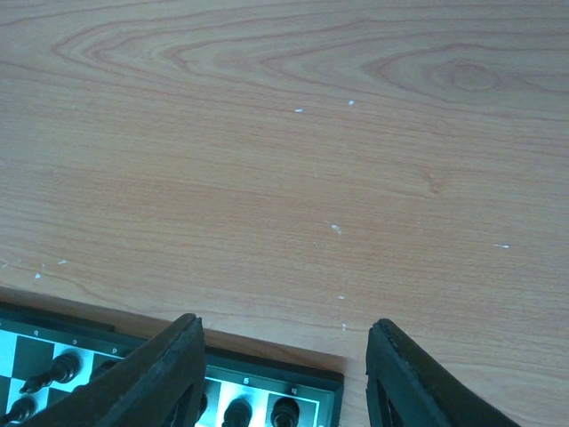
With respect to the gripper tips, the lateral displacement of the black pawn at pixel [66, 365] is 0.154 metres left.
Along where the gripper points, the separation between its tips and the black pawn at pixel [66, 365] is 0.094 metres.
